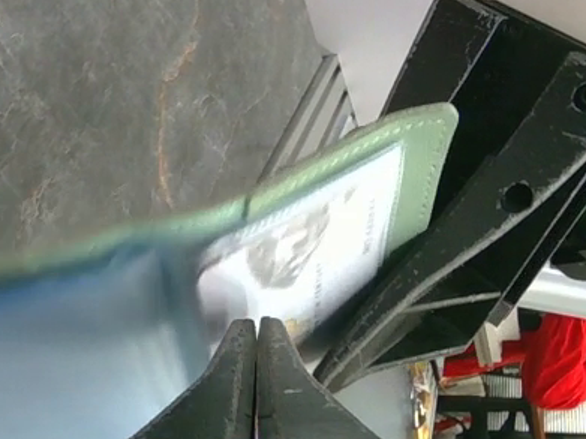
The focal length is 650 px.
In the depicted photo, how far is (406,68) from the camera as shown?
20.2 centimetres

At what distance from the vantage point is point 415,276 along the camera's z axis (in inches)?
7.04

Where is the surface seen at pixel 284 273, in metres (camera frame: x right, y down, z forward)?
(-0.002, 0.013, 0.154)

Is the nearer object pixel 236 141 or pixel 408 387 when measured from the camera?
pixel 236 141

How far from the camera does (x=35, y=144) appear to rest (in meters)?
0.29

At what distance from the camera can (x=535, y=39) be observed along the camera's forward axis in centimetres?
19.2

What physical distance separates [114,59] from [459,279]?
23.5cm

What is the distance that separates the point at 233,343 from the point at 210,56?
36.5 centimetres

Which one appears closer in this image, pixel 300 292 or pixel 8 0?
pixel 300 292

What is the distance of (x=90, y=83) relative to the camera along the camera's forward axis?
33.3 cm

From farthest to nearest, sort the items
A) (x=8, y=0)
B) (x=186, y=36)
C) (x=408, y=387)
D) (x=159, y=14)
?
(x=408, y=387), (x=186, y=36), (x=159, y=14), (x=8, y=0)

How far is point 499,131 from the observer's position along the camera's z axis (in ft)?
0.65

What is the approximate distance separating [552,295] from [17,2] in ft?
1.24

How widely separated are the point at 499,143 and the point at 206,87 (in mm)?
286

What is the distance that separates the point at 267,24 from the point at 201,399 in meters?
0.50

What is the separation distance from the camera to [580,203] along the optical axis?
0.22 metres

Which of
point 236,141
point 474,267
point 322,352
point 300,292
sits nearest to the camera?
point 300,292

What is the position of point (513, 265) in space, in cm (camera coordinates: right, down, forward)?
(7.0, 1.5, 21.0)

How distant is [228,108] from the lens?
0.47m

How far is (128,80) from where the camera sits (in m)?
0.36

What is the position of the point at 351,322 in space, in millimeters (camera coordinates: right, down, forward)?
(16, 29, 180)

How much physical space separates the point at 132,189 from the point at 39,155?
69 millimetres

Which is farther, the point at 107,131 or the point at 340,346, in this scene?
the point at 107,131
